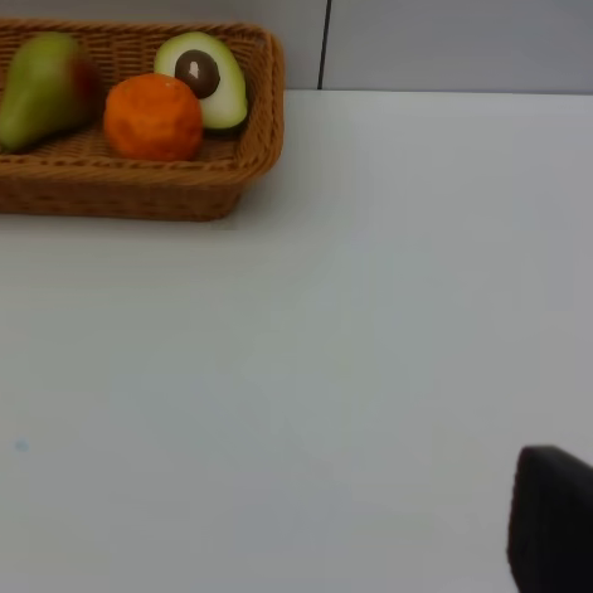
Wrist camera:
Can I get the width of the pear in cm? Write numbers in words. Answer: Eight centimetres
how far away is the pear from the camera in this shot
(in cm) Write numbers in words. Answer: Fifty-seven centimetres
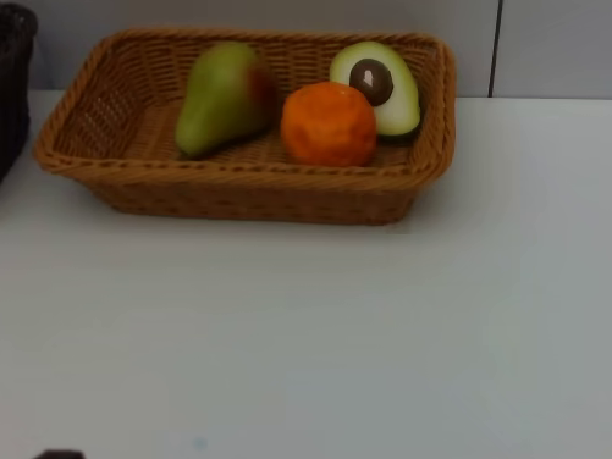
how far away is the dark basket located at 4,27 from the camera in this shot
(in cm) Write numbers in words. Answer: Sixty centimetres
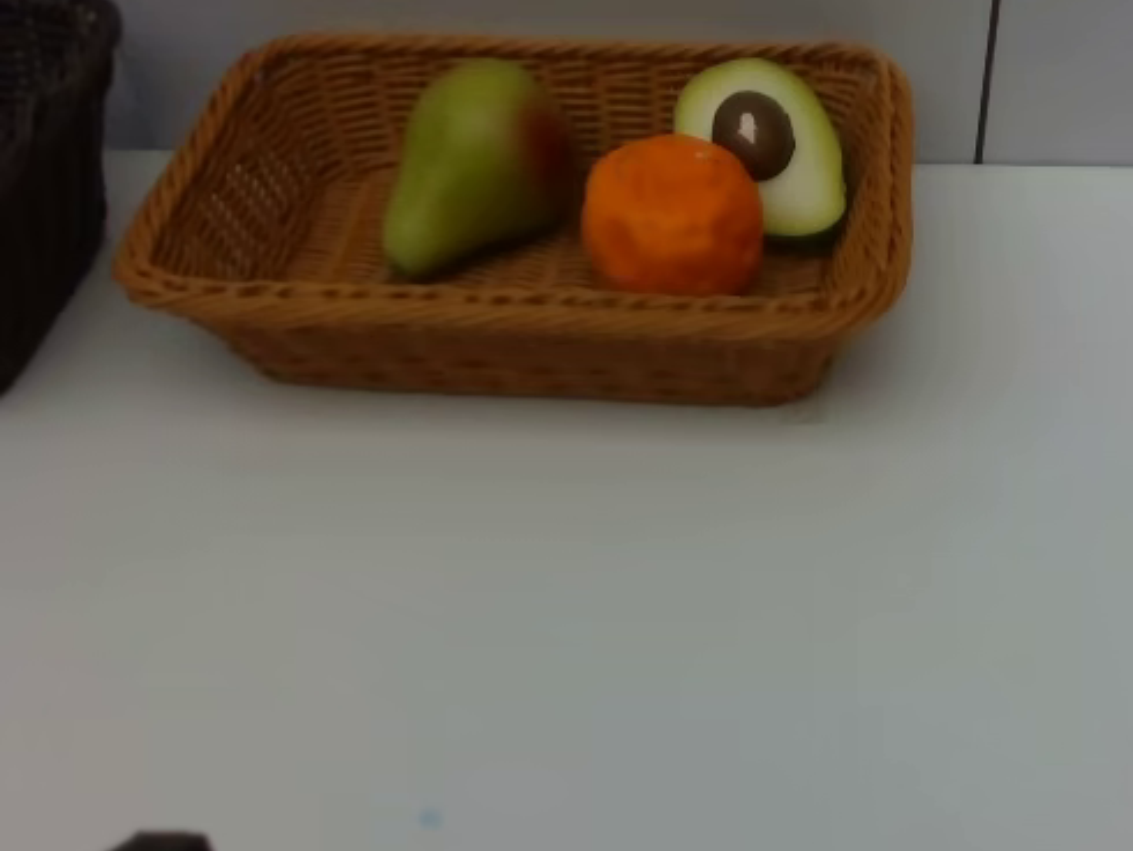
how far away is the dark basket located at 58,31 from the camera in this shot
(in cm) Write numbers in words. Answer: Sixty centimetres
